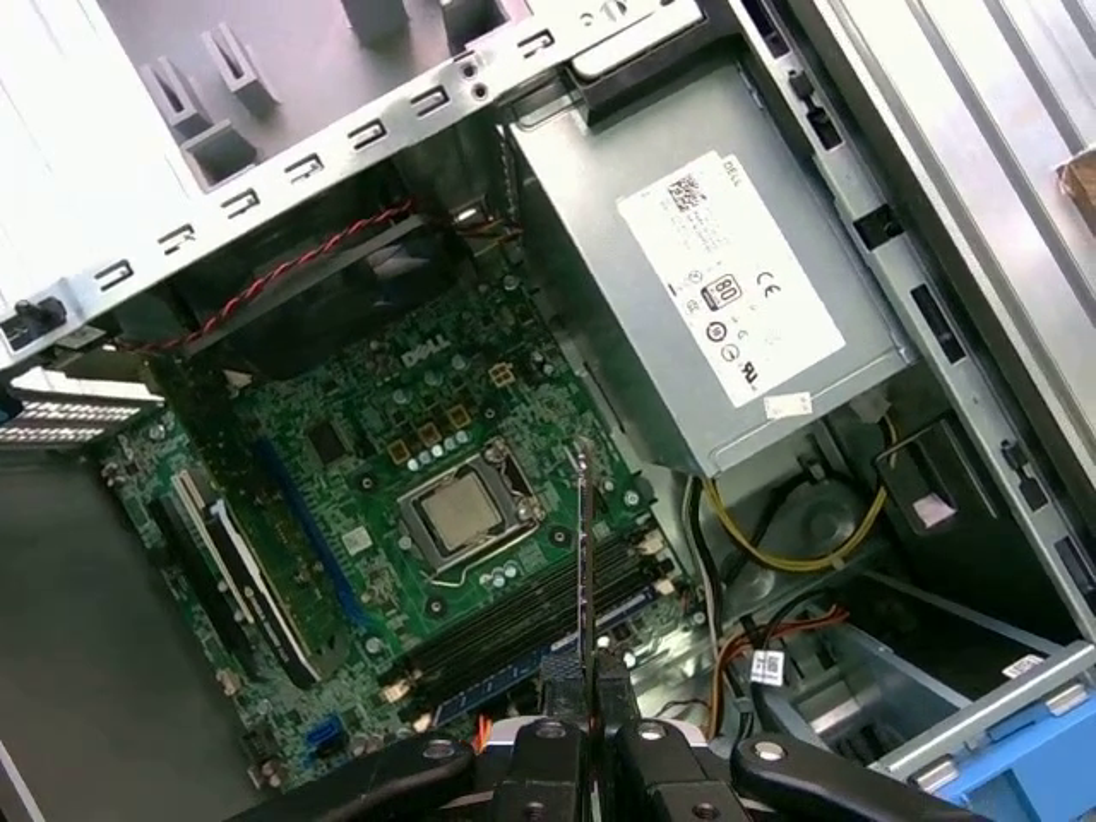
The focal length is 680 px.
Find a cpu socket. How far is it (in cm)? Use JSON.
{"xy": [473, 509], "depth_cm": 35.4}
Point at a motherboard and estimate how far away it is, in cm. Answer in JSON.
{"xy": [355, 523], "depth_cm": 35.9}
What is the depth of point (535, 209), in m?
0.257
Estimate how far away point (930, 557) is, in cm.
31.7
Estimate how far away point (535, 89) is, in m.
0.222
